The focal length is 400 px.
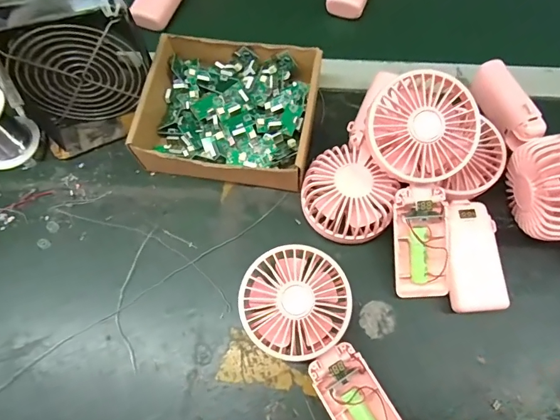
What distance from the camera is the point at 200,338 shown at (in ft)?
1.136

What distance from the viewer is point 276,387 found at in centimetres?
33.0

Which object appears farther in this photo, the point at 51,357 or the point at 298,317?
the point at 51,357

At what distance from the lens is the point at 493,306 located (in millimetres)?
327

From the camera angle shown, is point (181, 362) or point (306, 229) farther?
point (306, 229)

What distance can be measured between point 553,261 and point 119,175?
0.426m

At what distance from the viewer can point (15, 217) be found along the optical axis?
15.52 inches

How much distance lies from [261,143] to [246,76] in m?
0.078

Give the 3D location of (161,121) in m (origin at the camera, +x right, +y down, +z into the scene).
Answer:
(-0.123, -0.092, 0.413)

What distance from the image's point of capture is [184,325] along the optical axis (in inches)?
13.80

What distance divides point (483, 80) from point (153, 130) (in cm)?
33.4

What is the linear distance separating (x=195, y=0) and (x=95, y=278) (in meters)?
0.388

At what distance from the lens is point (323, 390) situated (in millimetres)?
315

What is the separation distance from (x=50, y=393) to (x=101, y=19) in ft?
1.027

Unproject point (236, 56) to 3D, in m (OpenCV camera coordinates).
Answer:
(-0.045, -0.159, 0.411)

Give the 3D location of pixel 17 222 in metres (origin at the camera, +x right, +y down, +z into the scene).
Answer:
(-0.257, 0.013, 0.393)

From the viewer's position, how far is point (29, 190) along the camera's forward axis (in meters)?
0.405

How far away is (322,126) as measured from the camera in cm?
42.4

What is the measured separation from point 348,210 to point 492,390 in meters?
0.190

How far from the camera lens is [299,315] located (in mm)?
308

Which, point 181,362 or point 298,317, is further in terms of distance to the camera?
point 181,362
